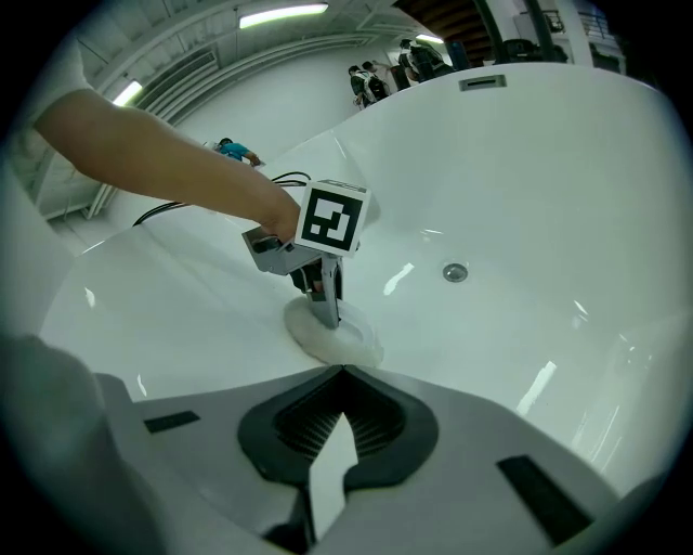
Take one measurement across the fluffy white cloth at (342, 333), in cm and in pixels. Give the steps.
Real size: about 13.7 cm
Edges: (286, 327), (376, 337)
Size in pixels = sqrt((376 - 286)^2 + (337 - 327)^2) = 91 px
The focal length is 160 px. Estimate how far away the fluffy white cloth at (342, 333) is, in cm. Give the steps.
Depth = focal length * real size / size in pixels = 160 * 13.7 / 91 = 24.1 cm
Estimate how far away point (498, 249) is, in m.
0.32
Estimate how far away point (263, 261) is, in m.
0.20
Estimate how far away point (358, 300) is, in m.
0.47
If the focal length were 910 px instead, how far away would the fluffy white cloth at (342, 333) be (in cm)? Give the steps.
Depth = focal length * real size / size in pixels = 910 * 13.7 / 91 = 137.0 cm
